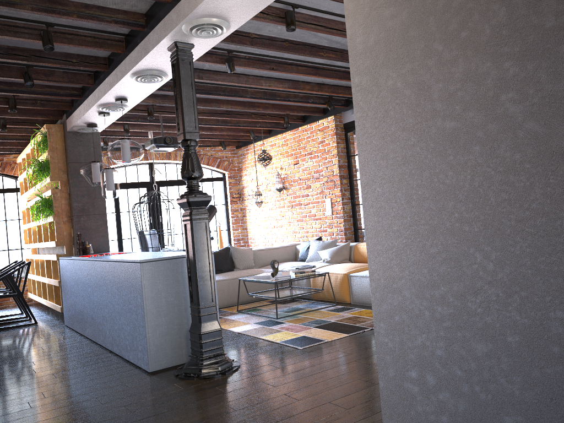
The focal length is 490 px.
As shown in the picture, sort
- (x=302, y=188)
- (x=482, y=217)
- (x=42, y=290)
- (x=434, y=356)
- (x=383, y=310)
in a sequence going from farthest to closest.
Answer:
(x=302, y=188) → (x=42, y=290) → (x=383, y=310) → (x=434, y=356) → (x=482, y=217)

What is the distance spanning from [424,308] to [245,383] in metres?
1.78

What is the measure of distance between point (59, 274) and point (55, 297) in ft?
1.81

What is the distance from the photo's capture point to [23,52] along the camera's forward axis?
421 centimetres

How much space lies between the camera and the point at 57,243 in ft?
20.2

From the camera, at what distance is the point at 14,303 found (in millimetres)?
8514

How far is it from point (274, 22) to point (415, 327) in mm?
2881

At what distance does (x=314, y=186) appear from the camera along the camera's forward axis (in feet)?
25.9

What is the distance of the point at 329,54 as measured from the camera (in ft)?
15.9

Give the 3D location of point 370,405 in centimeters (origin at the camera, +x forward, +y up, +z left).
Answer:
(262, -103, -47)

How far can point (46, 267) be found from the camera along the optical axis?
689cm

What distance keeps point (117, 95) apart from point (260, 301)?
10.5ft

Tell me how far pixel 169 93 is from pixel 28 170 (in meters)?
2.07

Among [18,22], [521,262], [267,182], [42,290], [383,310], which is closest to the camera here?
[521,262]

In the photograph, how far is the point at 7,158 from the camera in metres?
8.58

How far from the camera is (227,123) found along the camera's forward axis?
7.70m

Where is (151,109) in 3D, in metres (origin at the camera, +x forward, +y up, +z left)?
(6.33, 1.37, 1.70)

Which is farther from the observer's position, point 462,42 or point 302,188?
point 302,188

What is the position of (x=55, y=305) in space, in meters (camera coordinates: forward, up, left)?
(6.36, -1.19, 2.95)

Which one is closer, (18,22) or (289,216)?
(18,22)

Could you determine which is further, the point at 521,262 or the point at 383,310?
the point at 383,310

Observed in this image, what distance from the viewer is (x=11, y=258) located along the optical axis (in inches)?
1625

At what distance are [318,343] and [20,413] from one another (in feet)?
7.09
